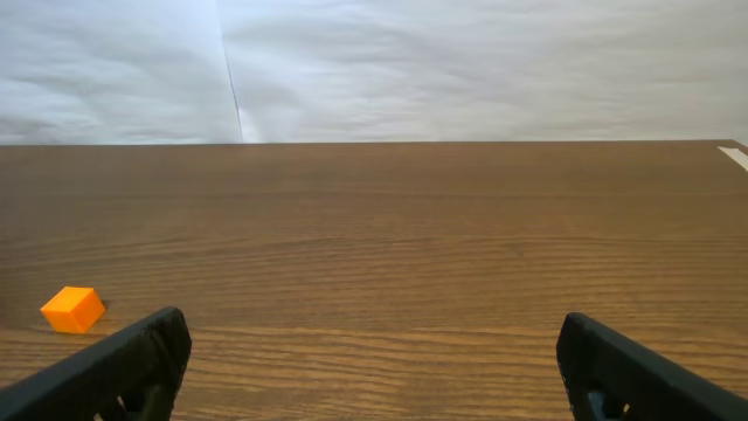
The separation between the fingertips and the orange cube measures 32.0 cm.
